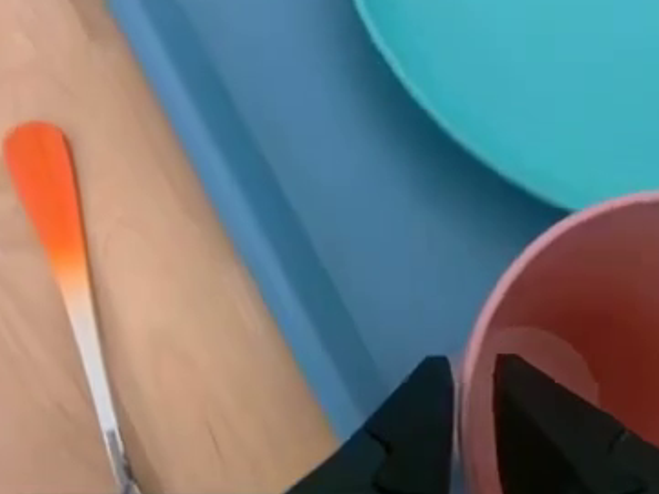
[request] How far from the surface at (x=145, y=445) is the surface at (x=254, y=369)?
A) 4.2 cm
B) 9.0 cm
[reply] A
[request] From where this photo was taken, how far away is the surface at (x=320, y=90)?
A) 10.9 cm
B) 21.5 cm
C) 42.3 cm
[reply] B
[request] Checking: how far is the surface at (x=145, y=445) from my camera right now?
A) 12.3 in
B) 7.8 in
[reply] B
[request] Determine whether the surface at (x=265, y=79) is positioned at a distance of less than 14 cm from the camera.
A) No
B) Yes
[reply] A
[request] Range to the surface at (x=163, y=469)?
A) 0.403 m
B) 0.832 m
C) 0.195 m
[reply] C
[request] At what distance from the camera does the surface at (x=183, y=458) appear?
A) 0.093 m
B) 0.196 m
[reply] B
